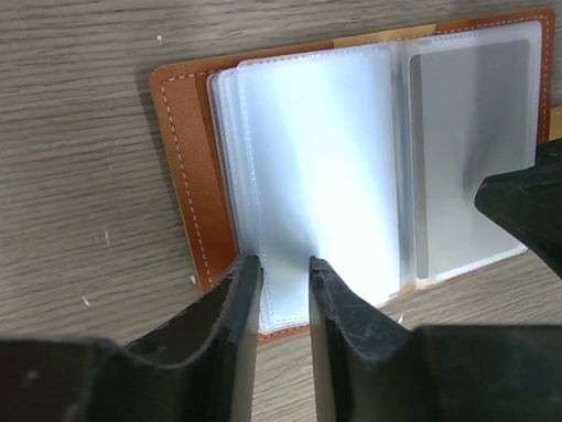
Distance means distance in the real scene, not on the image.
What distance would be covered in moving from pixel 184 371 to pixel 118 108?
0.10 meters

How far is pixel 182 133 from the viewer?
132mm

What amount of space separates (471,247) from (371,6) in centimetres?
10.2

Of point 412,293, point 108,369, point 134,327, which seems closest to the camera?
point 108,369

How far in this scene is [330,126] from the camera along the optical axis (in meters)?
0.14

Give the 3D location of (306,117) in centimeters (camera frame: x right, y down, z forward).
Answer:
(0.8, -3.0, 14.0)

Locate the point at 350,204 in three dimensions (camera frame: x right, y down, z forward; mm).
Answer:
(25, -2, 153)

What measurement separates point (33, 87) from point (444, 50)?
5.16 inches

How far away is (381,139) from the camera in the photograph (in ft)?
0.49

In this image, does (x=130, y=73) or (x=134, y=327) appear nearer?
(x=130, y=73)

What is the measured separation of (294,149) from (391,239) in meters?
0.05

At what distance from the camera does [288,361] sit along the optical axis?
6.82 inches

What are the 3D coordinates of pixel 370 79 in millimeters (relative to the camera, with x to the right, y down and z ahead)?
(30, -44, 144)

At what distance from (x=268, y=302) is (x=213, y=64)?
8.1 cm

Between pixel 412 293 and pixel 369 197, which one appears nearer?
pixel 369 197

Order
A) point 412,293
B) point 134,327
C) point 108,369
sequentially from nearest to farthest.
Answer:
point 108,369 → point 134,327 → point 412,293

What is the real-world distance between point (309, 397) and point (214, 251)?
0.271 ft

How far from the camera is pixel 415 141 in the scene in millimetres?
156

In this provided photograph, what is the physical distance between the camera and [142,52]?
0.13m

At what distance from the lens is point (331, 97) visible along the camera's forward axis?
141mm

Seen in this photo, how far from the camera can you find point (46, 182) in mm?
127

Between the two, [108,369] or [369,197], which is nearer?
[108,369]

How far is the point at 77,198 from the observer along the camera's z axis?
0.429ft
